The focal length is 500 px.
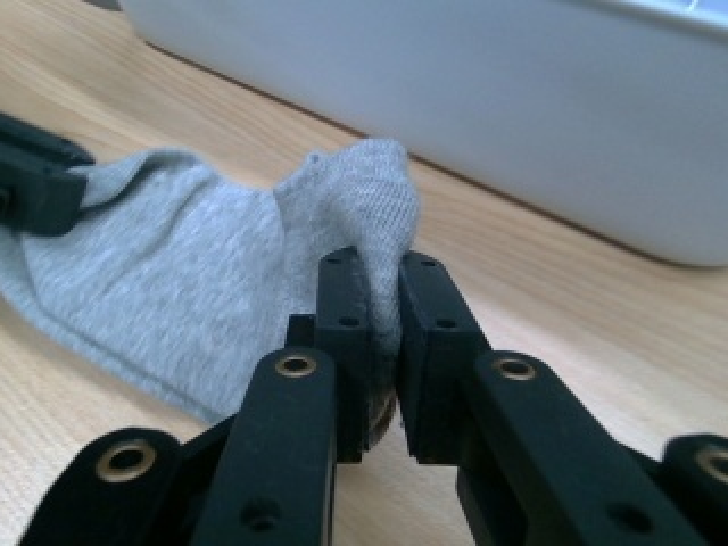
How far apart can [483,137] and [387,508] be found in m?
0.12

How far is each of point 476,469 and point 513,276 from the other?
10.6 centimetres

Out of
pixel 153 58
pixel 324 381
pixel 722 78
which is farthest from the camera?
pixel 153 58

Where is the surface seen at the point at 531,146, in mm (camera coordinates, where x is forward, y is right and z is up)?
(161, 53, 40)

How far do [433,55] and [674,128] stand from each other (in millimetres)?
70

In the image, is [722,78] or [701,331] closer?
[722,78]

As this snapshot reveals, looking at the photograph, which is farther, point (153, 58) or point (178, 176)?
point (153, 58)

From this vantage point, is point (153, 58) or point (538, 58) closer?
point (538, 58)

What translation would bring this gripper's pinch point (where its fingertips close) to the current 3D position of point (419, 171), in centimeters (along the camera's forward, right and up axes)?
(8.2, 1.9, 4.6)

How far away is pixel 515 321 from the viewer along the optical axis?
0.520 ft

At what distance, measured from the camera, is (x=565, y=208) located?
0.565 ft

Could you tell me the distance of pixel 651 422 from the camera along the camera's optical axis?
0.14 meters

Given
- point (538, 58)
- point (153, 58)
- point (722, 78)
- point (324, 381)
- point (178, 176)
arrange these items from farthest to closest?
point (153, 58) > point (178, 176) > point (538, 58) > point (722, 78) > point (324, 381)

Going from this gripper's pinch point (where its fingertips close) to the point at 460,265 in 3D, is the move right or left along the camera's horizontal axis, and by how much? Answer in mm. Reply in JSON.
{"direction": "right", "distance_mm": 30}

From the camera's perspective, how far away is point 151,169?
6.95 inches

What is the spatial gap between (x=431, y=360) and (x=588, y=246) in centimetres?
12.4

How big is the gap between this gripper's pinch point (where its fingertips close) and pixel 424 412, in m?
0.04

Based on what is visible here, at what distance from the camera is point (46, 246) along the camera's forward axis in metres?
0.16

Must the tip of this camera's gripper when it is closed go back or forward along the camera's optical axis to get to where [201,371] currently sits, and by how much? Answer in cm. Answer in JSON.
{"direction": "forward", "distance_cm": 2.4}

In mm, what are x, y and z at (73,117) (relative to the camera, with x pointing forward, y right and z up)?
(214, -130, 70)

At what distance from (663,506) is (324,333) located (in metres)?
0.04

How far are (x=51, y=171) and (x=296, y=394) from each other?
136 millimetres

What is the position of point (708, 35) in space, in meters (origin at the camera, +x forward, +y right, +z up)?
(0.110, 0.074, 0.051)

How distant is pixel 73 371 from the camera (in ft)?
0.48

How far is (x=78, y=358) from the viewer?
150 mm

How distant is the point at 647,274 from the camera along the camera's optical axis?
0.554 ft

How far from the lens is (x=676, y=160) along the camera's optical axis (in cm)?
13.8
